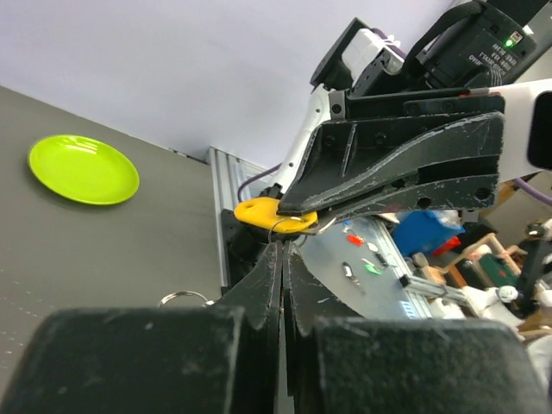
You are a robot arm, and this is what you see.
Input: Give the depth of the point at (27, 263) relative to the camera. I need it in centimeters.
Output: About 38.1 cm from the camera.
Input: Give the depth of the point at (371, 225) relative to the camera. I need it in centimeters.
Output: About 101.0 cm from the camera.
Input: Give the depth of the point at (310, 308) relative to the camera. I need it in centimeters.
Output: About 7.8 cm from the camera.
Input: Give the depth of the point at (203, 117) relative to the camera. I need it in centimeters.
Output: About 73.8 cm from the camera.
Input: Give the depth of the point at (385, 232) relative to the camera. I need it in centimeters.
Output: About 103.6 cm from the camera.
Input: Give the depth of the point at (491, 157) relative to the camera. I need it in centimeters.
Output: About 17.5 cm from the camera.
